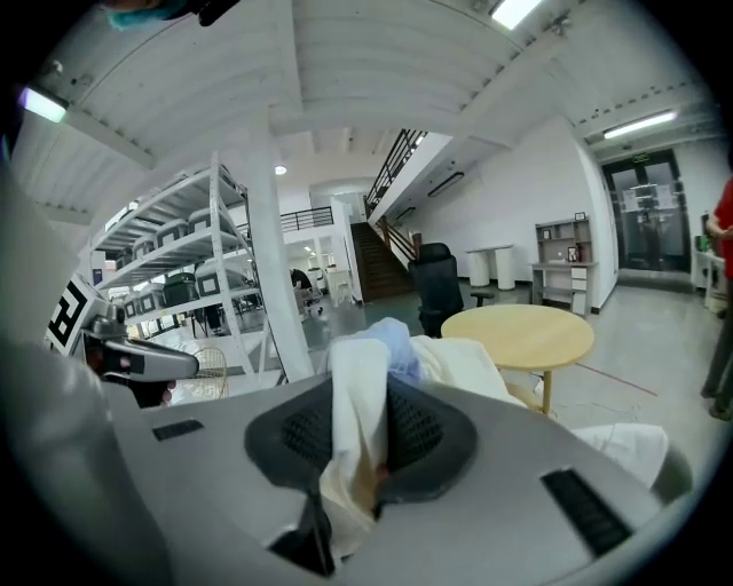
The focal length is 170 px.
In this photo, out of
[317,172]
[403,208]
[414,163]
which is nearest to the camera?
[414,163]

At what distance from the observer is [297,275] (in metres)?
3.202

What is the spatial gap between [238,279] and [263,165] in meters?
1.055

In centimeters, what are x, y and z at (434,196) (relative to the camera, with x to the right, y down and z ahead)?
(172.0, -237.3, 389.5)

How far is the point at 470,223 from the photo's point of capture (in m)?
3.408

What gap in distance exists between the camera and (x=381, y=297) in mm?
3726

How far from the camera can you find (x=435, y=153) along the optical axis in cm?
223.1

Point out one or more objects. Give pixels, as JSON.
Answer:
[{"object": "clothes", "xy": [458, 357]}]

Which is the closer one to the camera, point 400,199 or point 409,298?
point 409,298

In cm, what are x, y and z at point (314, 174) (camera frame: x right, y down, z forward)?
(-223.5, -494.5, 642.6)

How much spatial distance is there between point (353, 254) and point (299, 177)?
5.580 metres

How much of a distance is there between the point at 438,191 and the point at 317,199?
17.808ft

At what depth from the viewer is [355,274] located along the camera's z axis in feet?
11.523

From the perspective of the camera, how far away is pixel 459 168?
9.975 feet

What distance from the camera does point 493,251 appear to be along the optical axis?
2.910 m

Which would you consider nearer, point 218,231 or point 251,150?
point 218,231

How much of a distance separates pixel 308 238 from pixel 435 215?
502.7 centimetres

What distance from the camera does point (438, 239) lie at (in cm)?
468.5
